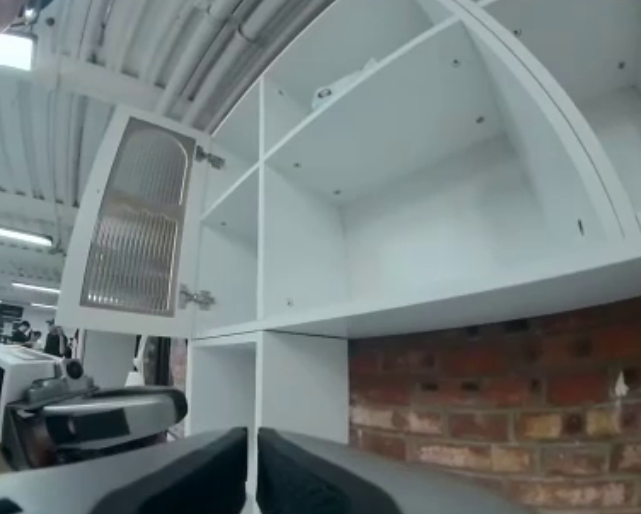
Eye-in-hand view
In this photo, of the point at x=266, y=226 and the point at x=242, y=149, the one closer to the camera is the point at x=266, y=226.
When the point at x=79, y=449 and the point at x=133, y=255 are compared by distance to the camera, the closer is the point at x=79, y=449.
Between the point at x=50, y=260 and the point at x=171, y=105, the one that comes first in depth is the point at x=171, y=105.
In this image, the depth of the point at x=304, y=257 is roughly 48.8 cm.
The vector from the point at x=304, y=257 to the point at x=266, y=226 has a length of 9.5 cm.
